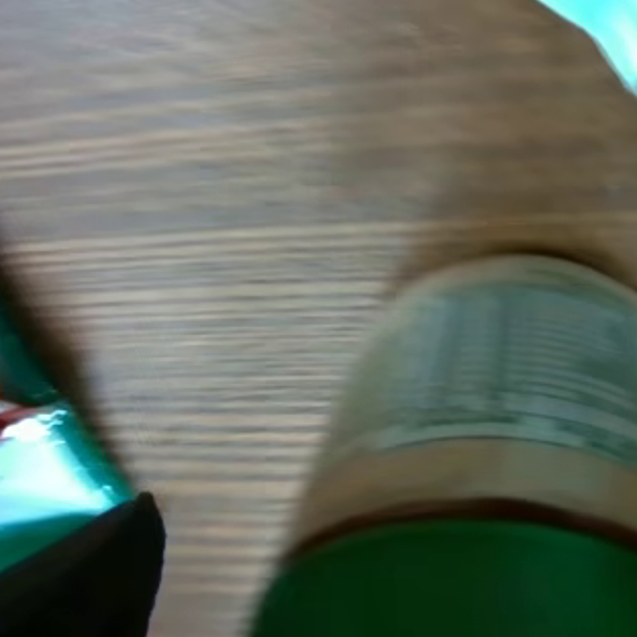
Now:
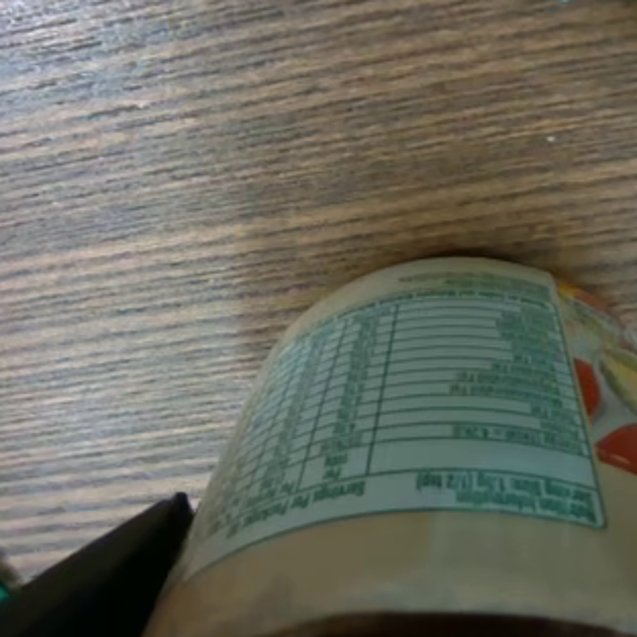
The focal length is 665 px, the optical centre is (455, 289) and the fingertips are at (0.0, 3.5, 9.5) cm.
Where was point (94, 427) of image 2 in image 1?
[216, 368]
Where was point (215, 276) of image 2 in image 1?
[334, 261]
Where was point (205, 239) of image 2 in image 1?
[332, 232]
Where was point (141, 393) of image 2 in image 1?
[258, 345]
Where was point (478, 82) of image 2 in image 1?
[561, 140]
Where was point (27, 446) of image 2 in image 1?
[164, 376]
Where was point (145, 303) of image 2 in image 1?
[275, 276]
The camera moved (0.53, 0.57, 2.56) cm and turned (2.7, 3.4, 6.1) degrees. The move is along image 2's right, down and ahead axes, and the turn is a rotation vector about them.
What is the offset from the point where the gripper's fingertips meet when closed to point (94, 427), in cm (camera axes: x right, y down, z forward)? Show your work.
In image 1: (216, 368)
Lens distortion: small
Corrected for the turn = (216, 368) rotated by (-2.7, -3.4, -6.1) degrees = (180, 430)
Disparity in x = 180 - 94 = 86 px
Pixels from centre = 180 - 455 = -275 px
Depth = (focal length · move right - pixels from centre · move ahead) / disparity = (665 · 0.53 - (-275) · 2.56) / 86 = (352.45 - (-704)) / 86 = 1056.45 / 86 = 12.3 cm
Right of the camera = (x - centre x) · depth / focal length = (94 - 455) · 12.3 / 665 = -6.7 cm
Down from the camera = (y - centre y) · depth / focal length = (427 - 289) · 12.3 / 665 = 2.6 cm
Offset = (right, down, depth) - fingertips = (-6.7, 2.6, 12.3) - (0.0, 3.5, 9.5) = (-6.7, -0.9, 2.8) cm
Would the fingertips close on that exact spot? no
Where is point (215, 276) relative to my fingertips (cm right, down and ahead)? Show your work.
In image 1: (334, 261)
Lens distortion: small
Corrected for the turn = (334, 261) rotated by (-2.7, -3.4, -6.1) degrees = (292, 307)
Disparity in x = 292 - 215 = 77 px
Pixels from centre = 292 - 455 = -163 px
Depth = (focal length · move right - pixels from centre · move ahead) / disparity = (665 · 0.53 - (-163) · 2.56) / 77 = (352.45 - (-417.28)) / 77 = 769.73 / 77 = 10.0 cm
Right of the camera = (x - centre x) · depth / focal length = (215 - 455) · 10.0 / 665 = -3.6 cm
Down from the camera = (y - centre y) · depth / focal length = (276 - 289) · 10.0 / 665 = -0.2 cm
Offset = (right, down, depth) - fingertips = (-3.6, -0.2, 10.0) - (0.0, 3.5, 9.5) = (-3.6, -3.7, 0.5) cm
Would the fingertips close on that exact spot? no
